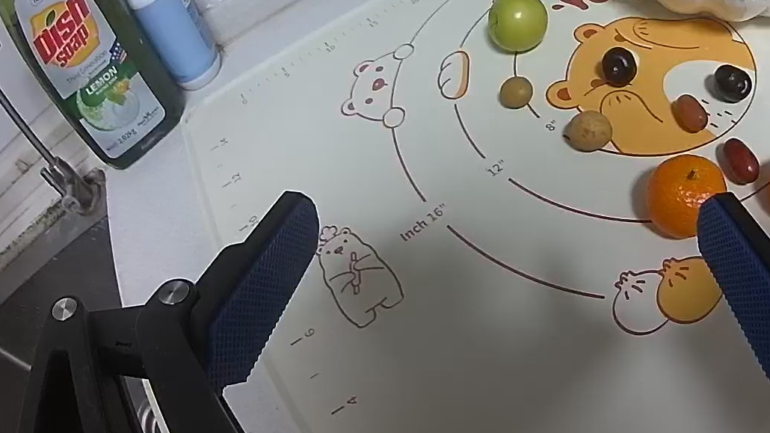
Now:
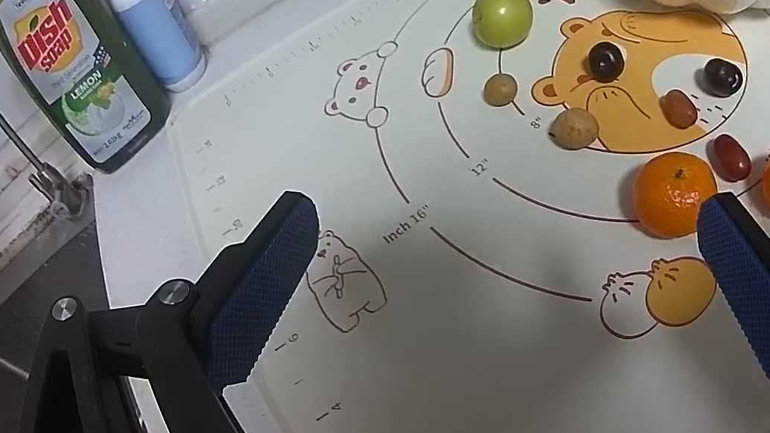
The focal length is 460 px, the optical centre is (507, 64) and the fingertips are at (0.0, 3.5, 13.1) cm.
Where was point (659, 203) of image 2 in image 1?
[672, 203]
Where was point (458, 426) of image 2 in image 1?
[470, 420]
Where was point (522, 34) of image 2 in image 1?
[537, 38]
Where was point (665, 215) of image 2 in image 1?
[677, 215]
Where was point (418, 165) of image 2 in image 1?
[434, 165]
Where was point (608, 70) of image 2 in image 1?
[621, 75]
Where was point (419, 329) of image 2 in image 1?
[434, 324]
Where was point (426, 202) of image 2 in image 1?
[443, 201]
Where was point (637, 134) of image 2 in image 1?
[649, 137]
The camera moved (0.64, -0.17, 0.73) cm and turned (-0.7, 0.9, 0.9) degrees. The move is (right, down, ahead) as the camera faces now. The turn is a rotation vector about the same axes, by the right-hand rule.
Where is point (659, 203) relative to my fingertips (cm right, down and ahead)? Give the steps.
In image 1: (672, 203)
Lens distortion: too large to triangulate
Estimated depth: about 22.0 cm
Right of the camera: about 7.8 cm
Down from the camera: about 7.1 cm
From the fingertips = (right, down, depth) - fingertips = (7.8, 7.1, 22.0) - (0.0, 3.5, 13.1) = (7.8, 3.6, 8.9) cm
Would the fingertips close on that exact spot? no
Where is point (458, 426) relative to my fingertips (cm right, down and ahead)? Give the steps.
In image 1: (470, 420)
Lens distortion: too large to triangulate
Estimated depth: about 17.1 cm
Right of the camera: about -2.4 cm
Down from the camera: about 17.5 cm
From the fingertips = (right, down, depth) - fingertips = (-2.4, 17.5, 17.1) - (0.0, 3.5, 13.1) = (-2.4, 14.0, 4.0) cm
Would the fingertips close on that exact spot? no
